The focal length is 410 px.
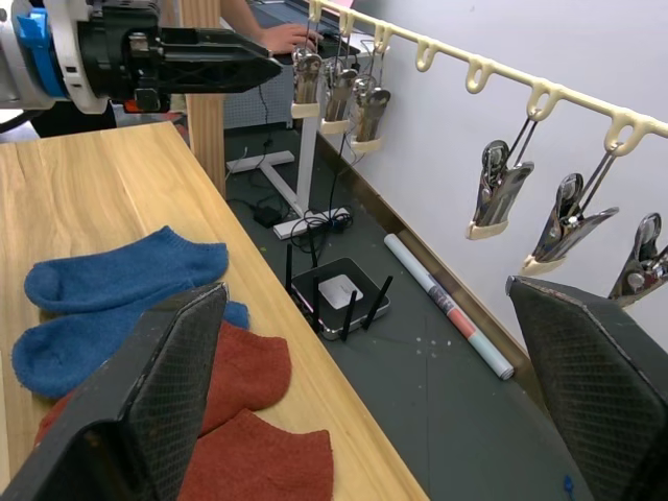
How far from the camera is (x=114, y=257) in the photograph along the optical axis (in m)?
0.41

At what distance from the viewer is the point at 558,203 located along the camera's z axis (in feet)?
0.80

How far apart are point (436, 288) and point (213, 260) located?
1.00 m

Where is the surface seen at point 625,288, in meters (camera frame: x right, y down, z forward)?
(0.189, 0.028, 0.259)

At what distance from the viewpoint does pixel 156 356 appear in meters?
0.07

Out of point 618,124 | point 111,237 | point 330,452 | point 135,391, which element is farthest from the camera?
point 111,237

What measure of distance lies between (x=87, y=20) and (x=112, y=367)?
252 millimetres

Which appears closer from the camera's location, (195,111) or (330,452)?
(330,452)

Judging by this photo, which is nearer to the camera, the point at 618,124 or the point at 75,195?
the point at 618,124

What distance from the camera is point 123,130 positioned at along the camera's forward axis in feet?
2.08

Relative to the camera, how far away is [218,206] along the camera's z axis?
20.03 inches

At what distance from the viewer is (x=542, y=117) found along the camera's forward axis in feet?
0.79

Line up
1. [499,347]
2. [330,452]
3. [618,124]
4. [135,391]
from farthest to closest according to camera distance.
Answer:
[499,347]
[330,452]
[618,124]
[135,391]

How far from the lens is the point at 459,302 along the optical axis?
1.28m

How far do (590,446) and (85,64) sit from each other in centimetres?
29.4

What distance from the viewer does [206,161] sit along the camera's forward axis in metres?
0.64

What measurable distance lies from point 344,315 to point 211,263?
0.80 metres

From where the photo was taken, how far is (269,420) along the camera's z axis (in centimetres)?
31.5

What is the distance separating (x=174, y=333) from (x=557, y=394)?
0.08 m

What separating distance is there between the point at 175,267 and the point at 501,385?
103.7 cm

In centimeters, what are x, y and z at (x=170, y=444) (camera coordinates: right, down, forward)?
(-2.8, 3.5, 7.1)

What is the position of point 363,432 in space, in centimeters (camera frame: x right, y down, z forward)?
(2.4, 14.6, 31.5)
